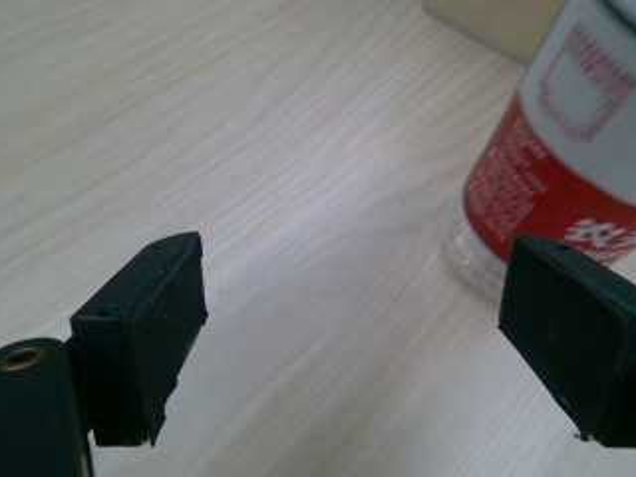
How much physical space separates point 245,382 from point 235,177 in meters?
0.10

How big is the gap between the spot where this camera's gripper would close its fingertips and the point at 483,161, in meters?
0.08

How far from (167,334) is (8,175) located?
20.4 centimetres

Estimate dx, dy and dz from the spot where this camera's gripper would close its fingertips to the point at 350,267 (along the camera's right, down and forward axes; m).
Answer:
(0.005, 0.006, 0.086)

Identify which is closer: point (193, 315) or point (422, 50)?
point (193, 315)

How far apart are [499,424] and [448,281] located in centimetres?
6.2

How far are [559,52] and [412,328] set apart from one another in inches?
4.57

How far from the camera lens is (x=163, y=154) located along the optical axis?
233mm

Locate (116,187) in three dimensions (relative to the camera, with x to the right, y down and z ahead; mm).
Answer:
(-103, -26, 221)

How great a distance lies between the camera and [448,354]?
0.588 feet

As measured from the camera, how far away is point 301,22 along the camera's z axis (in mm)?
296

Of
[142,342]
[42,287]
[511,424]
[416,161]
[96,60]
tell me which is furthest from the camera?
[96,60]

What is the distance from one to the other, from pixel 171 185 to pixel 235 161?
0.115 feet

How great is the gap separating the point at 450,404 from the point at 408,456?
2.6 centimetres

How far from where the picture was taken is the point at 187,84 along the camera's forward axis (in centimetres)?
26.2

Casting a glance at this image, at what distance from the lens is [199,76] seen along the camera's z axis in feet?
0.87

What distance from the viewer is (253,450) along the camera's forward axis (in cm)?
16.0

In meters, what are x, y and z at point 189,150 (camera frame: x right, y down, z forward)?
(-0.070, -0.048, 0.235)

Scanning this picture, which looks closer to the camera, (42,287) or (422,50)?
(42,287)

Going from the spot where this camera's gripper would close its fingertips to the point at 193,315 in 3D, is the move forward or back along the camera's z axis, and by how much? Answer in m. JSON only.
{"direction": "back", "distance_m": 0.022}

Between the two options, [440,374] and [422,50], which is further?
[422,50]

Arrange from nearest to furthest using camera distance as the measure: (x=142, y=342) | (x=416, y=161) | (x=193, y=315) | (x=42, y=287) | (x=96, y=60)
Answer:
(x=142, y=342) < (x=193, y=315) < (x=42, y=287) < (x=416, y=161) < (x=96, y=60)

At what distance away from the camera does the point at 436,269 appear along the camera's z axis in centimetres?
19.9

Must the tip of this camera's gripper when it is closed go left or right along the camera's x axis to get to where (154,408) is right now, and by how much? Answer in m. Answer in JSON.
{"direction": "left", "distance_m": 0.037}

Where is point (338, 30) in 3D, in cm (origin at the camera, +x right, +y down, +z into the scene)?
(1.4, -14.1, 29.2)

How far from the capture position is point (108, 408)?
2.71 inches

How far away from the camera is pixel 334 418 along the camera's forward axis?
16.6cm
